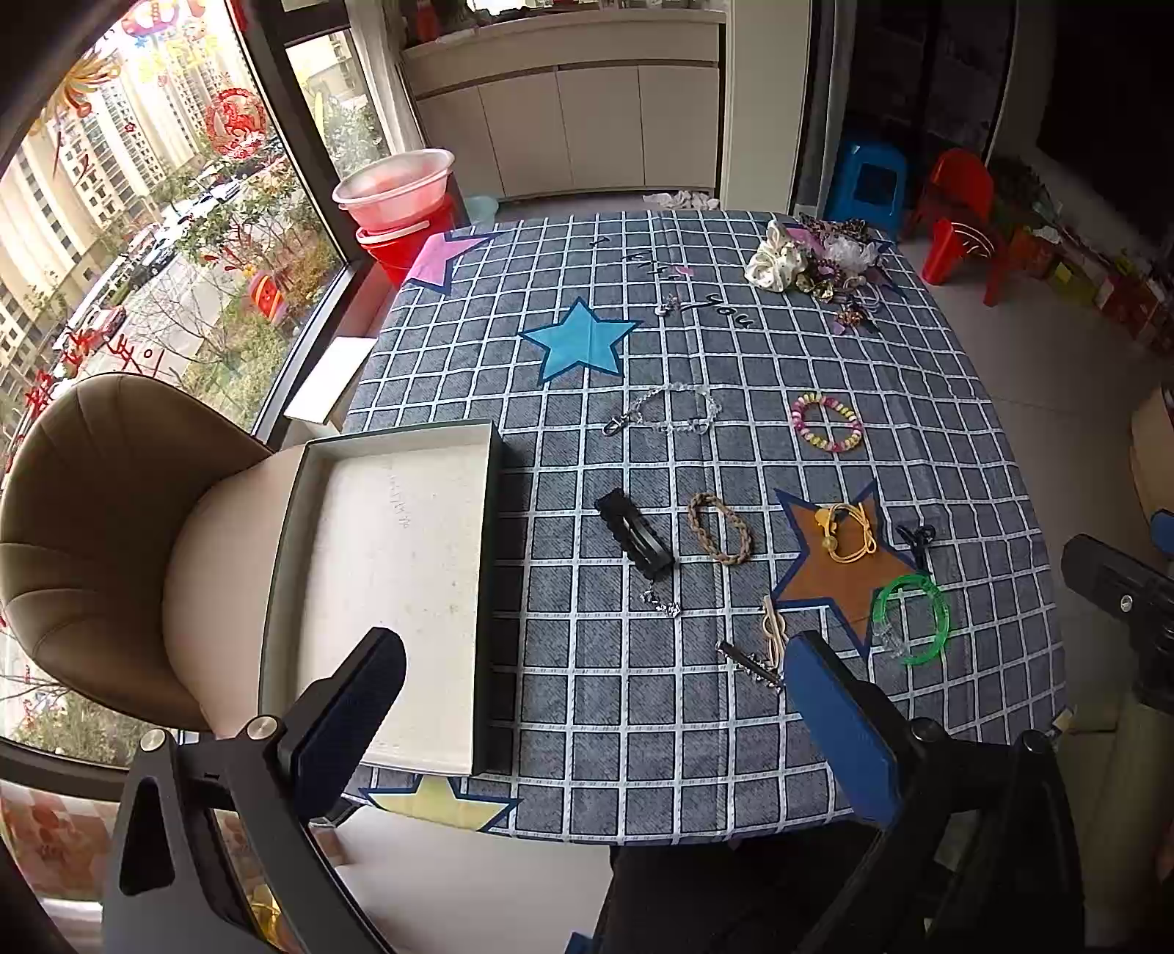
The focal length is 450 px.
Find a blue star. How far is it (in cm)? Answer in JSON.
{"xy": [580, 339], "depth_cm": 46.9}
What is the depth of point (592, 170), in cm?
146.2
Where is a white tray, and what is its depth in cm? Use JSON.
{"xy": [385, 531], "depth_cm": 38.2}
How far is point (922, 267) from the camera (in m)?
1.312
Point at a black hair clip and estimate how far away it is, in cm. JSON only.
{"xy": [625, 521], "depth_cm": 36.7}
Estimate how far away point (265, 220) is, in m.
0.869
